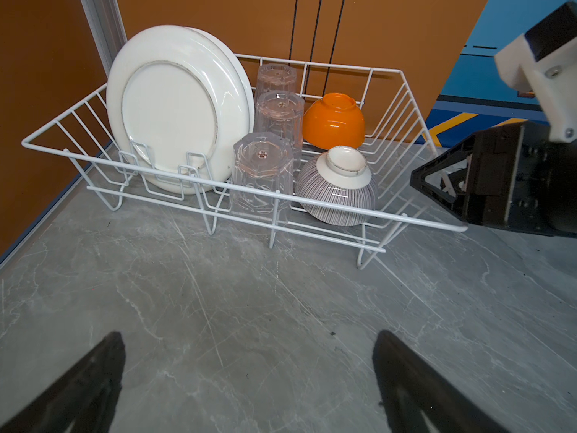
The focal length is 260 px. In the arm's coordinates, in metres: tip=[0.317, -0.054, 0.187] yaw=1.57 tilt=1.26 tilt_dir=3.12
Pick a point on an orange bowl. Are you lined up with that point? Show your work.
Orange bowl: at (332, 118)
Spot straight below the gripper: (238, 423)
Error right in the picture ≈ 0.145 m
Error up in the picture ≈ 0.353 m
Picture right, in the arm's axes = (cos(yaw), sin(yaw)) = (cos(1.57), sin(1.57)) = (0.001, 1.000)
Picture up, in the arm's axes = (-sin(yaw), cos(yaw)) = (-1.000, 0.001)
Move = error right × picture right + error up × picture up = 0.145 × (0.001, 1.000) + 0.353 × (-1.000, 0.001) = (-0.353, 0.145) m
Goal = tip + move = (0.317, -0.054) + (-0.353, 0.145) = (-0.036, 0.091) m
Length of the move = √((-0.353)² + 0.145²) = 0.382 m
Lined up (within 0.02 m)? 0.382 ≥ 0.02, so no
